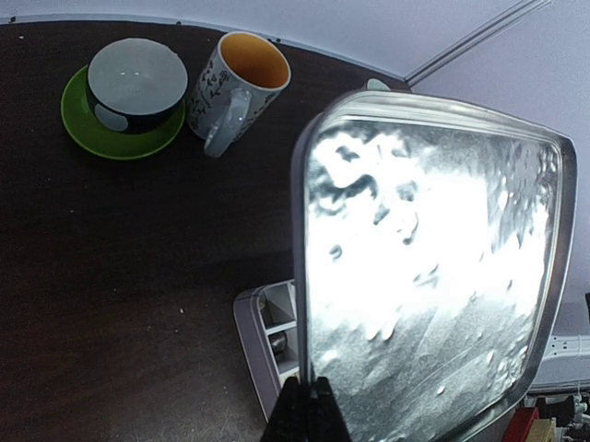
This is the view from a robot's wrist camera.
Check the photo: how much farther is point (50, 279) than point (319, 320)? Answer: 125 millimetres
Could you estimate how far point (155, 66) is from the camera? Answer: 297 millimetres
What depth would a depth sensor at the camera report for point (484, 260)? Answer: 130 millimetres
